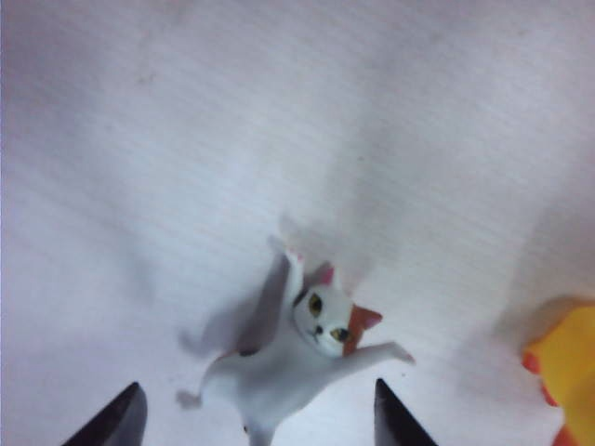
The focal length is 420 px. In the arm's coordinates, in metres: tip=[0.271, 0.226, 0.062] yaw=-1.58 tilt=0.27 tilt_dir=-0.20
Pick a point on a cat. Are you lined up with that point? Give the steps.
Cat: pixel (257, 423)
Where the gripper would land: (268, 321)
Offset right in the picture ≈ -0.003 m
Offset up in the picture ≈ -0.022 m
Picture right, in the arm's axes = (cos(yaw), sin(yaw)) = (cos(-1.58), sin(-1.58)) = (-0.009, -1.000)
Picture up, in the arm's axes = (-sin(yaw), cos(yaw)) = (1.000, -0.009)
Move = offset right * picture right + offset up * picture up = -0.003 * (-0.009, -1.000) + (-0.022) * (1.000, -0.009) = (-0.022, 0.003) m
New position = tip + move = (0.271, 0.226) + (-0.022, 0.003) = (0.249, 0.229) m
Length of the move = sqrt((-0.022)^2 + 0.003^2) = 0.022 m
Lined up (within 0.02 m)? 0.022 >= 0.02, so no
